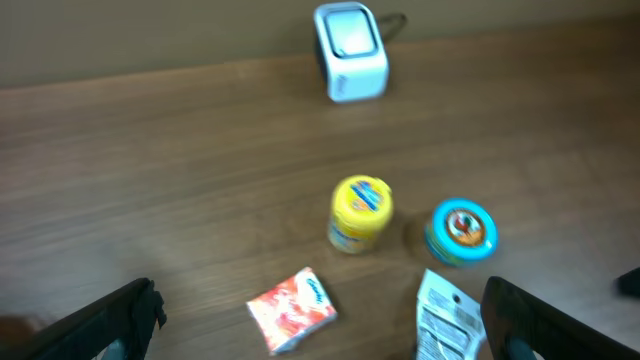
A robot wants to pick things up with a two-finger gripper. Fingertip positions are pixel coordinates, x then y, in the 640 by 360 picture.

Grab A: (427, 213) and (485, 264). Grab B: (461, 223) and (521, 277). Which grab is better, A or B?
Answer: A

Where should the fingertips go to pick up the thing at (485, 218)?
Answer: [[429, 208], [485, 266]]

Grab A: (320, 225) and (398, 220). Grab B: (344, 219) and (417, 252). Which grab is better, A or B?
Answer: A

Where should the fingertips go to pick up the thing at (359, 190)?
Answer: [[323, 199], [394, 227]]

